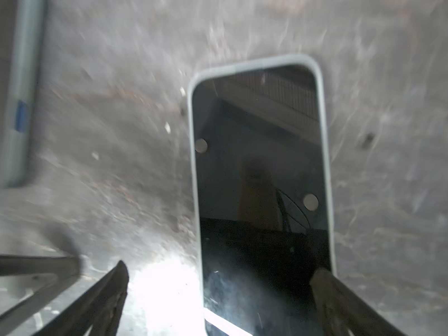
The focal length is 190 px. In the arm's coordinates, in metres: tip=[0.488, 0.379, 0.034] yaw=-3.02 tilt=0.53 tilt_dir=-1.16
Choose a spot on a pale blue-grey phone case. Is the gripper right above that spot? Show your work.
Pale blue-grey phone case: at (326, 146)
Spot straight below the gripper: (224, 256)
Error right in the image ~ 0.060 m
Error up in the image ~ 0.063 m
Image right, in the arm's axes = (cos(yaw), sin(yaw)) = (cos(-3.02), sin(-3.02)) = (-0.993, -0.121)
Image up, in the arm's axes = (-sin(yaw), cos(yaw)) = (0.121, -0.993)
Move = error right * image right + error up * image up = 0.060 * (-0.993, -0.121) + 0.063 * (0.121, -0.993) = (-0.052, -0.070) m
Target = tip + move = (0.488, 0.379) + (-0.052, -0.070) = (0.436, 0.309) m
Length of the move = sqrt((-0.052)**2 + (-0.070)**2) = 0.087 m
Lined up (within 0.02 m)? 0.087 >= 0.02, so no
